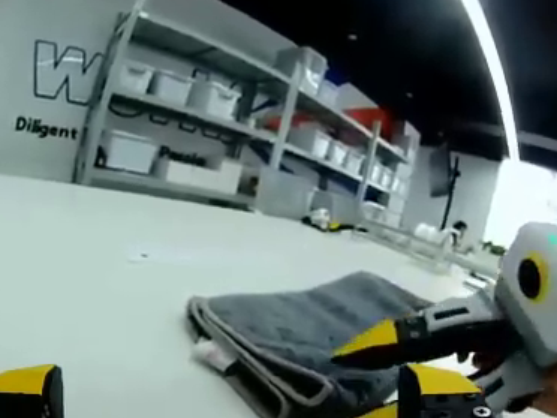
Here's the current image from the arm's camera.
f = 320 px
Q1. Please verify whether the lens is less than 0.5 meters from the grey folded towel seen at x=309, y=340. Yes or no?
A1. yes

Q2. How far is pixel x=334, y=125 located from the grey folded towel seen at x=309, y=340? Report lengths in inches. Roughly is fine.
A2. About 149 inches.

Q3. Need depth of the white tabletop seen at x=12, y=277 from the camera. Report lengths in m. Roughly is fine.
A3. Roughly 0.22 meters from the viewpoint.

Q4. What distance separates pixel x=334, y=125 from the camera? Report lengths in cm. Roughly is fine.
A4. 380 centimeters, roughly.

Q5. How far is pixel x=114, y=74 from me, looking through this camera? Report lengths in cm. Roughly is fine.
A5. Around 165 centimeters.

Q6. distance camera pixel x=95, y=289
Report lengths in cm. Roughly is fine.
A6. Roughly 27 centimeters.

